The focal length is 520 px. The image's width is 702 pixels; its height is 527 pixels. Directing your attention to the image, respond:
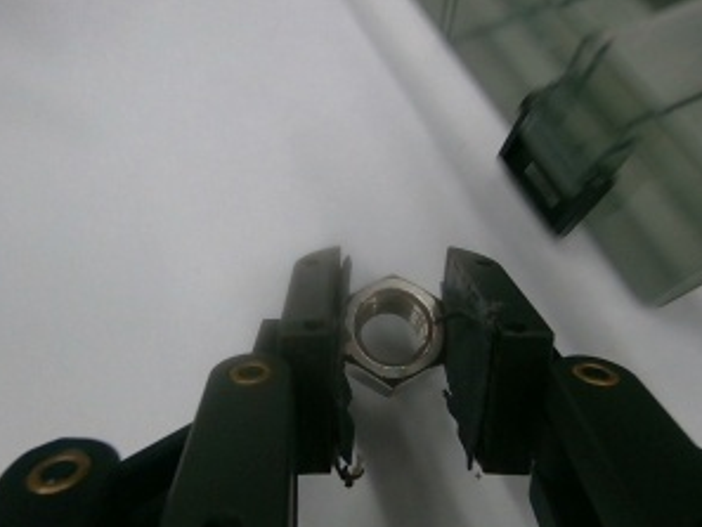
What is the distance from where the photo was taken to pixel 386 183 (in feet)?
0.450

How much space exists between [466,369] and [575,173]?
55 millimetres

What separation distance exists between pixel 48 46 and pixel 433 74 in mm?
120

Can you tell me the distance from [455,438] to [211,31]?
0.452 feet

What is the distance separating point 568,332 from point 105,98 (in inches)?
5.59

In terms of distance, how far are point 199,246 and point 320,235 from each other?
1.21 inches

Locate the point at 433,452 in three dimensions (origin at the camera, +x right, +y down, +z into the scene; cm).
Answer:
(1.8, 4.0, 10.9)

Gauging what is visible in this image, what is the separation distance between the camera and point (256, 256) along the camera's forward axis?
5.06 inches

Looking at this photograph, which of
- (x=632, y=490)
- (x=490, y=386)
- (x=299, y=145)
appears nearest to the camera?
(x=632, y=490)

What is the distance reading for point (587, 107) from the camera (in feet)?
0.343

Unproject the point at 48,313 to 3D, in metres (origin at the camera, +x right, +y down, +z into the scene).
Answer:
(-0.073, 0.012, 0.123)

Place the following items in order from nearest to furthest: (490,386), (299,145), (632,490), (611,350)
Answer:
(632,490)
(490,386)
(611,350)
(299,145)

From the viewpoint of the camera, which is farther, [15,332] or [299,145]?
[299,145]

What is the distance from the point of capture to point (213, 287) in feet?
0.411

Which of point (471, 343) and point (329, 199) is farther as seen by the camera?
point (329, 199)

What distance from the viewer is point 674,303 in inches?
4.85

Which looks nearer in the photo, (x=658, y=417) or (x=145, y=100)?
(x=658, y=417)

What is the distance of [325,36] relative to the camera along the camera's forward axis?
0.522 ft

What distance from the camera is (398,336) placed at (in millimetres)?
104

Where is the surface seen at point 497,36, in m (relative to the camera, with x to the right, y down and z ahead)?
(0.037, -0.058, 0.132)

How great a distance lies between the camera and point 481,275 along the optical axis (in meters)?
0.084

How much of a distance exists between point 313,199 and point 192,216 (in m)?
0.032

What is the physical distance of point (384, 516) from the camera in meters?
0.104
